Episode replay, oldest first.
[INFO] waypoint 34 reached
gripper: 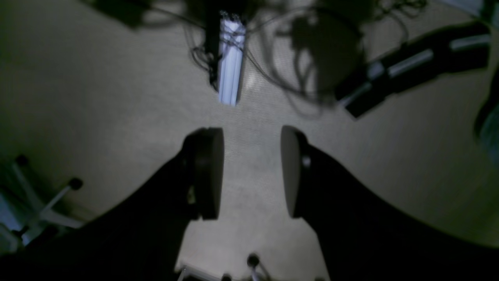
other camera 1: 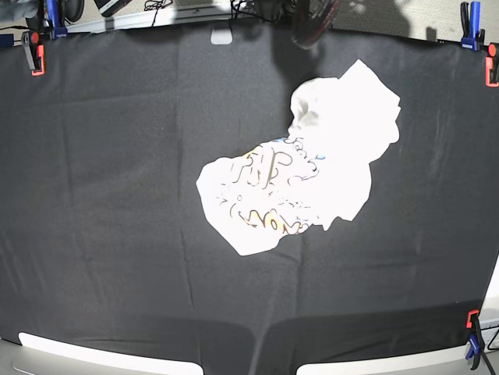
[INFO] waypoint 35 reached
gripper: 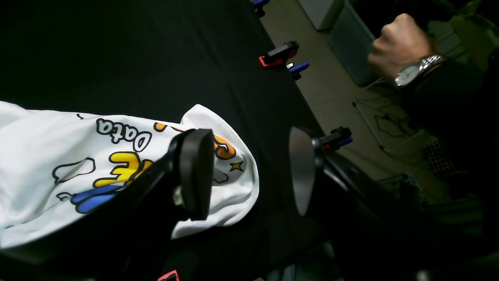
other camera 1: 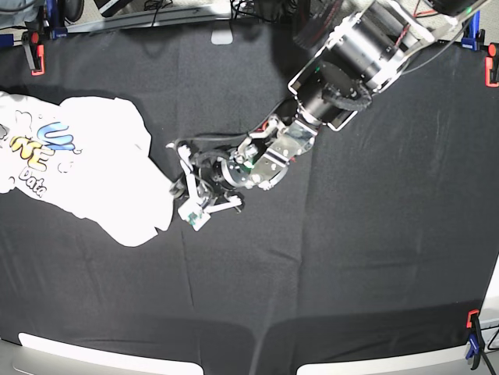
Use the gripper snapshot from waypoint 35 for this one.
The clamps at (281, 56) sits 51.6 centimeters from the camera.
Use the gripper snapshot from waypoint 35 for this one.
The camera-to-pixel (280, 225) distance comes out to 38.0 centimeters.
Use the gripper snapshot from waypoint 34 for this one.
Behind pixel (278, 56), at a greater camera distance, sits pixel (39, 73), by 5.0 centimeters.
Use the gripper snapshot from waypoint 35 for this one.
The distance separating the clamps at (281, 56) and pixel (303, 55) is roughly 161.8 centimeters.
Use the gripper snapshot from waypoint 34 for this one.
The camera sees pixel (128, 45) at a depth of 30.3 centimeters.
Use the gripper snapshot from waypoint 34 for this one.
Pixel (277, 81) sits 31.2 centimeters from the camera.
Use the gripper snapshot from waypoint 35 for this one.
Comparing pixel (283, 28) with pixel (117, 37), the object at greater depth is pixel (283, 28).
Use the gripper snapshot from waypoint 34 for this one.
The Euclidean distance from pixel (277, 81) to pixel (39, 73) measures 38.6 centimeters.
